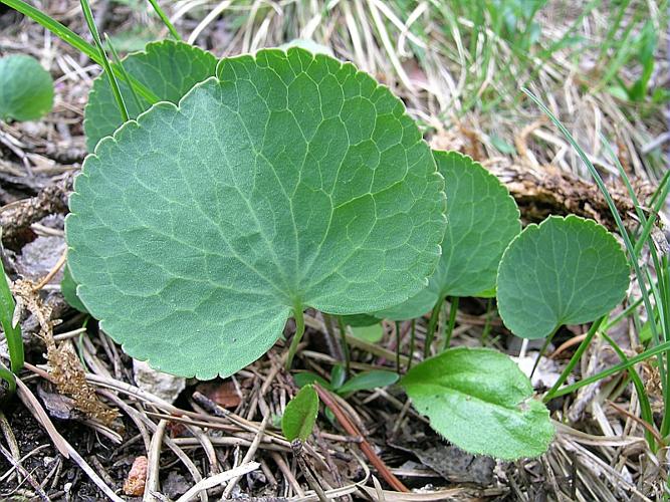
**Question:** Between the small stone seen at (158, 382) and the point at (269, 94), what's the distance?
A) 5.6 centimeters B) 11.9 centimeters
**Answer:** A

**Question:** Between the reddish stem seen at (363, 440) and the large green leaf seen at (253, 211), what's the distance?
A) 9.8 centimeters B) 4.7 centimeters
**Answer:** B

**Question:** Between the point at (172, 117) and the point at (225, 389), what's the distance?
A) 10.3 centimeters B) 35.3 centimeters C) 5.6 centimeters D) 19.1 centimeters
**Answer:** C

